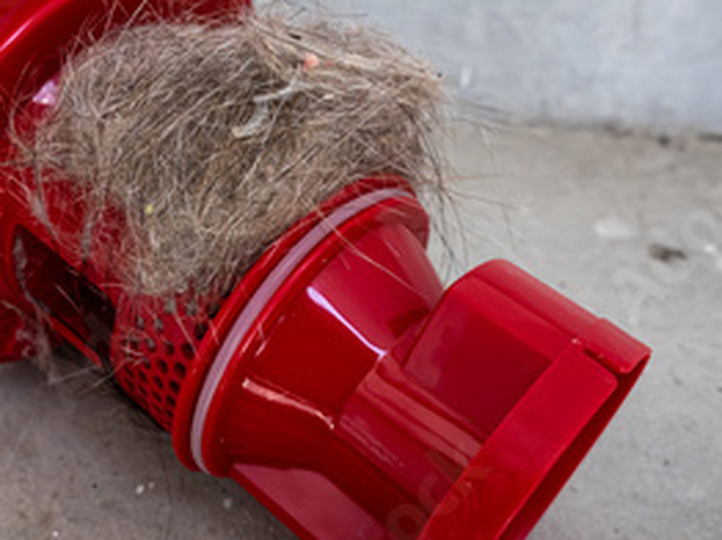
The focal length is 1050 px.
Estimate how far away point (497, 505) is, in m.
0.20
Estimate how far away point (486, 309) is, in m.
0.22
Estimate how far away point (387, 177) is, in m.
0.24
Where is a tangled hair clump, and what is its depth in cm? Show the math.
Location: (230, 136)
Edge pixels: (31, 174), (439, 86)
Apparent span = sqrt((439 - 31)^2 + (174 - 86)^2) = 417 px
Real span: about 9.0 cm
Distance = focal length * real span / apparent span = 1050 * 9.0 / 417 = 22.7 cm
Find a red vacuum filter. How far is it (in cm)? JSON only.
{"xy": [241, 370], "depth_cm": 22.1}
